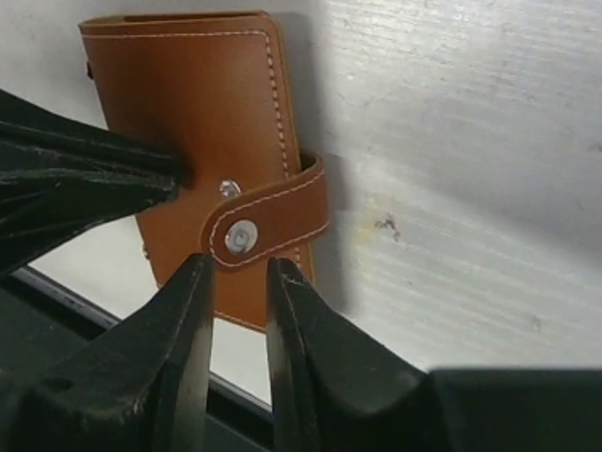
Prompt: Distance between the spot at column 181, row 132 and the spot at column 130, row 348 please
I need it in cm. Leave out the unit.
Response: 11.4

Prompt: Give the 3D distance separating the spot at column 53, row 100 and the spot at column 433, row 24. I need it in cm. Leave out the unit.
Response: 16.1

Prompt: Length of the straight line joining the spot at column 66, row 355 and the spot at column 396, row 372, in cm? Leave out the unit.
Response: 30.7

